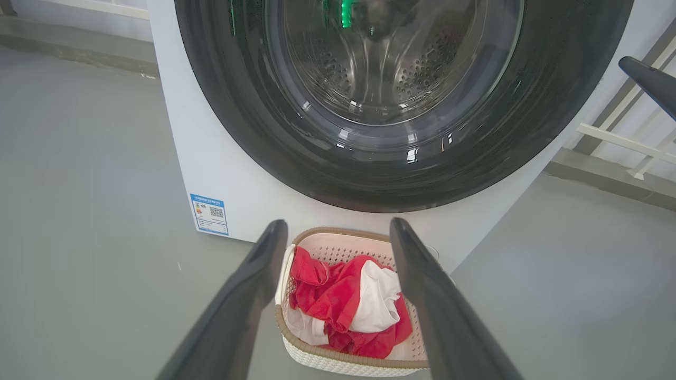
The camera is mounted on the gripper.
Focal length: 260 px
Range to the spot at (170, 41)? 33.4 cm.
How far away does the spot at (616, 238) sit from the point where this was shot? 99.8 cm.
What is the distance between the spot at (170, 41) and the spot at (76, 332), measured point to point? 51.4 cm.
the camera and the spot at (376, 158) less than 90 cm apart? Yes.
